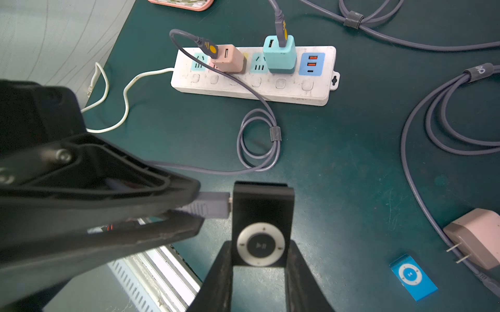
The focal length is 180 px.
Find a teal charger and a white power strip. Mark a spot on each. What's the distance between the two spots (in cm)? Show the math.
Teal charger: pixel (280, 57), depth ≈ 24.8 cm
White power strip: pixel (304, 87), depth ≈ 26.8 cm
Gap in the image plane ≈ 5.1 cm
Depth gap = 26.8 - 24.8 = 2.0 cm
Total distance = √(gap in the image plane² + depth gap²) = √(5.1² + 2.0²) = 5.5 cm
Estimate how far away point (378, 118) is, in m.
0.255
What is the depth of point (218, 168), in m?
0.330
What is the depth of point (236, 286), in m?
0.290
